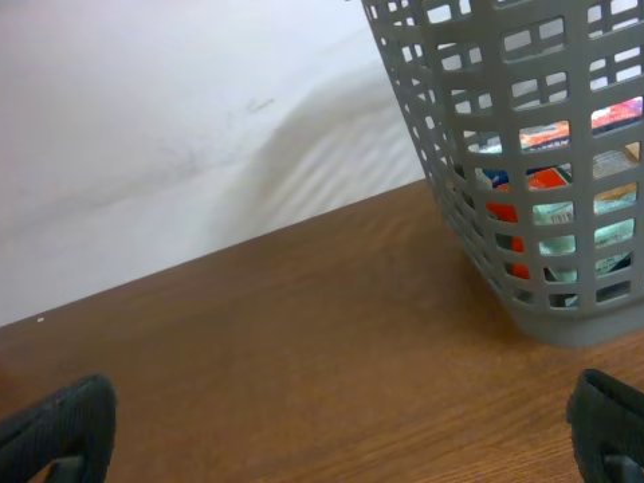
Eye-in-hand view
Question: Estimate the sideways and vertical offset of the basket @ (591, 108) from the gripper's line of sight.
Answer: 0.107 meters to the right; 0.040 meters up

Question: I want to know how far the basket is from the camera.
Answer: 0.199 meters

